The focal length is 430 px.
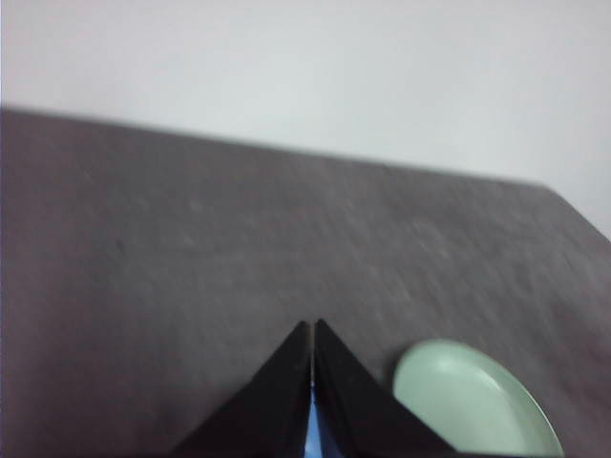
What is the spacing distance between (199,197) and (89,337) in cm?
26.1

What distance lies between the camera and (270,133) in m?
0.778

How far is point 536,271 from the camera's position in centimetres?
79.4

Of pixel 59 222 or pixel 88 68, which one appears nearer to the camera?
pixel 59 222

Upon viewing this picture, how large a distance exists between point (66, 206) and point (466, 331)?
0.538 m

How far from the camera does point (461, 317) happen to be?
0.622 meters

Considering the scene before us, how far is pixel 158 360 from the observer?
413 millimetres

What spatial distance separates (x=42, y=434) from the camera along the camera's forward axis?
333mm

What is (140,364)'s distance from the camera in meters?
0.404

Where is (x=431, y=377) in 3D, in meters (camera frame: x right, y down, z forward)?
(0.140, 0.174, 0.510)

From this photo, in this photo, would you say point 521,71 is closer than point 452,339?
No

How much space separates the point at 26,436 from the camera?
0.328m

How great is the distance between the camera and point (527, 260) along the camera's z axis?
2.673 ft

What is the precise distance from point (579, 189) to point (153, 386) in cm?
121.3

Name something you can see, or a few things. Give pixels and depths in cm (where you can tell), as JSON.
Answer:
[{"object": "green plate", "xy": [468, 405], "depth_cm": 49.8}, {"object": "blue bowl", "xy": [312, 437]}]

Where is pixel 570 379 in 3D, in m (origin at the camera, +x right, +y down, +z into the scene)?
(0.357, 0.208, 0.603)

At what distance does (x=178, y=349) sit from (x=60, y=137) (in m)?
0.377
